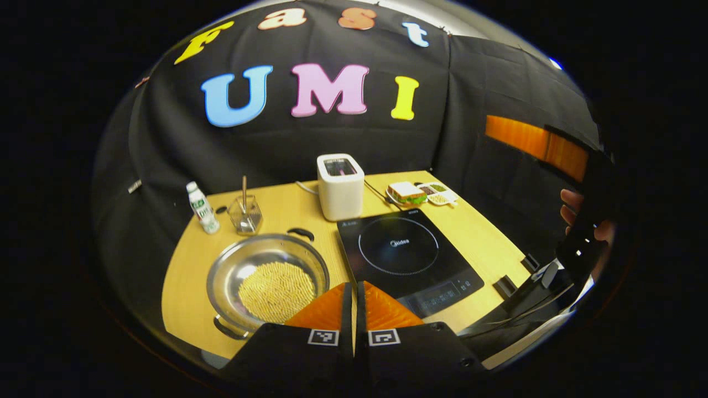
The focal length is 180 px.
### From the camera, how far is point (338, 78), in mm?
618 millimetres.

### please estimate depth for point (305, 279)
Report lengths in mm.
347 millimetres.

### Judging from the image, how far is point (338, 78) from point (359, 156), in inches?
18.9 inches.

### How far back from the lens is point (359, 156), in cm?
92.3 centimetres.

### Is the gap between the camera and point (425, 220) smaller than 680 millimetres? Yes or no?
Yes.

